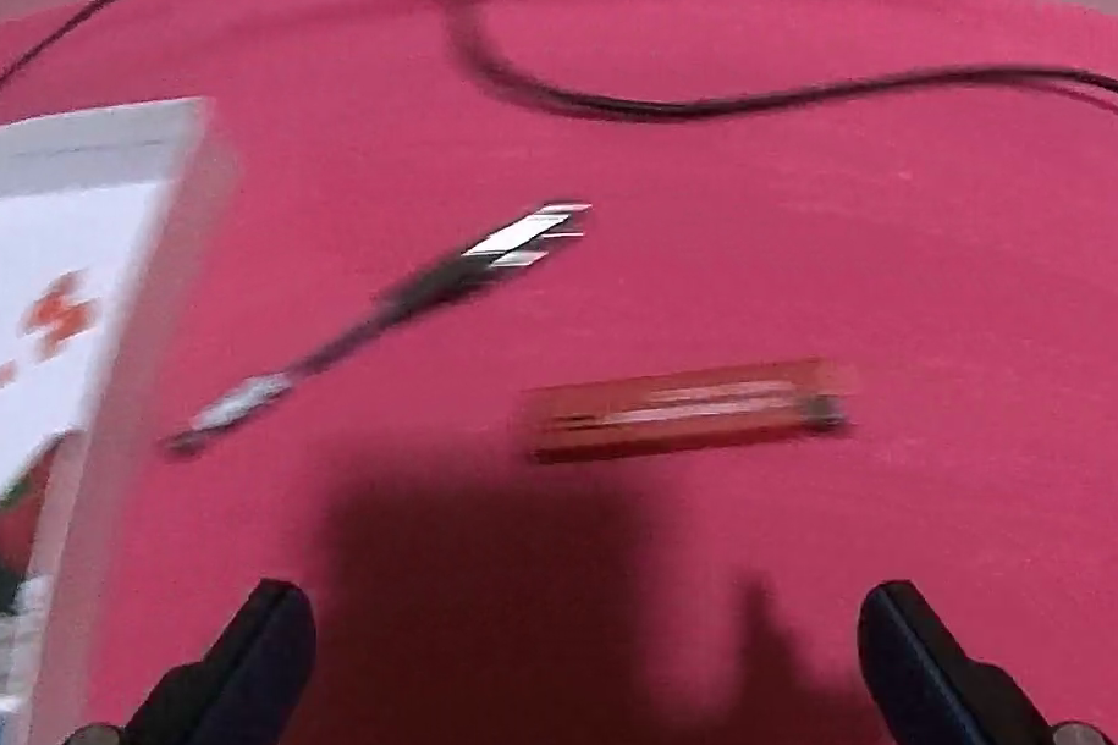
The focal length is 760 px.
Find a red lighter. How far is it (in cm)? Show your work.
Position in the image: (692, 408)
Edges: (521, 430), (844, 393)
Size in pixels = √((844 - 521)² + (430 - 393)²) = 325 px
True size ≈ 8.1 cm
Depth = focal length · true size / size in pixels = 760 · 8.1 / 325 = 18.9 cm
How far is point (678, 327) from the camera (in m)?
0.206
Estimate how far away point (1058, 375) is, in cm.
18.2
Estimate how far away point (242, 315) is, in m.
0.231
